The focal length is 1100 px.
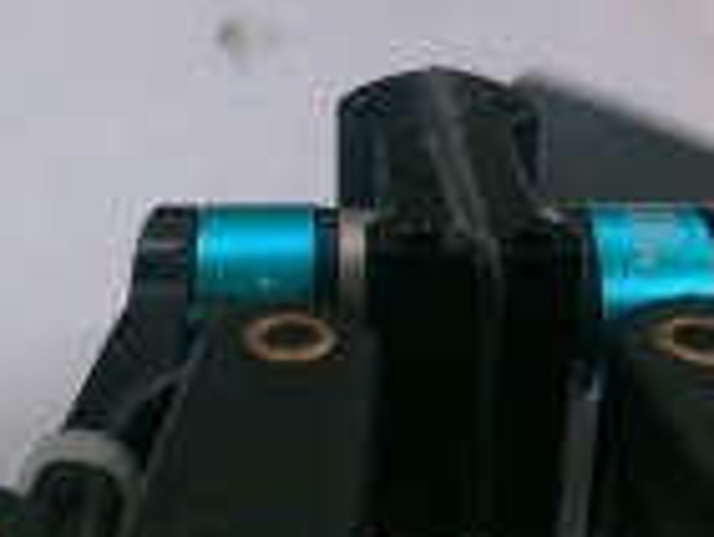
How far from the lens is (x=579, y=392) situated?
0.085 m

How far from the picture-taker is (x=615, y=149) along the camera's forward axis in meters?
0.209

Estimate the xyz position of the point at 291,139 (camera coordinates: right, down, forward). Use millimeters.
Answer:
(-12, -23, 192)

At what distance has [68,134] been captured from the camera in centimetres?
17.4

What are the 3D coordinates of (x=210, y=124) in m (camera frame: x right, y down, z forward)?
(-0.025, -0.025, 0.187)

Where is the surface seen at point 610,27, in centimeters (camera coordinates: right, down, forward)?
(5.9, -5.7, 25.4)

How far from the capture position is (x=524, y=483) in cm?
8.7

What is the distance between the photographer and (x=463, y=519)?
0.088m

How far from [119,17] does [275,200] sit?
47 millimetres

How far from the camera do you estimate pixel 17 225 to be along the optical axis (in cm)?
16.0

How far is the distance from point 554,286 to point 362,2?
0.154 metres

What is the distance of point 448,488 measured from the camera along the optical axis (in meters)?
0.088

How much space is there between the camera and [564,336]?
84mm

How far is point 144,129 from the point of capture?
0.593 ft
